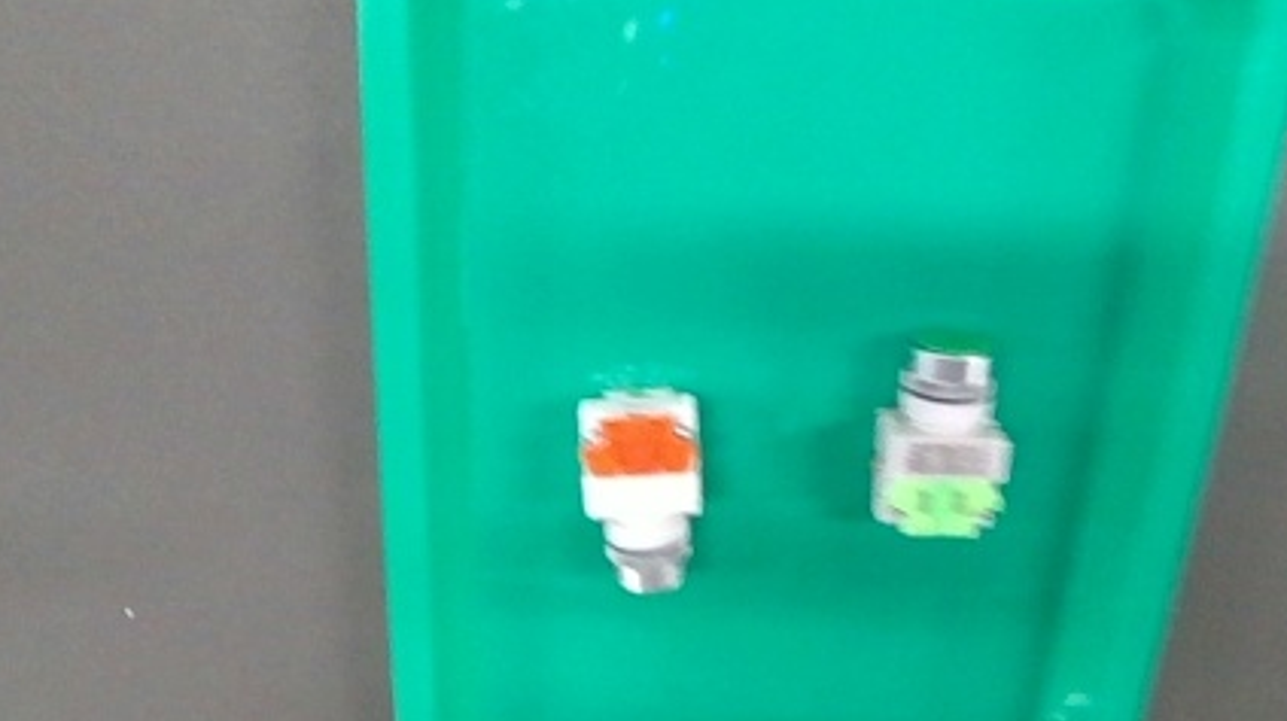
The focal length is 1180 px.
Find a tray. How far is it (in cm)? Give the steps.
Pixel: (835, 83)
Endpoints: (372, 338), (1226, 387)
Span in the image = √((1226 - 372)² + (387 - 338)²) = 855 px
Real span ≈ 26.3 cm
Distance = focal length × real span / span in the image = 1180 × 26.3 / 855 = 36.3 cm
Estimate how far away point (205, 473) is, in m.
0.411
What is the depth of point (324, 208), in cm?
37.3
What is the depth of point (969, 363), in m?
0.365
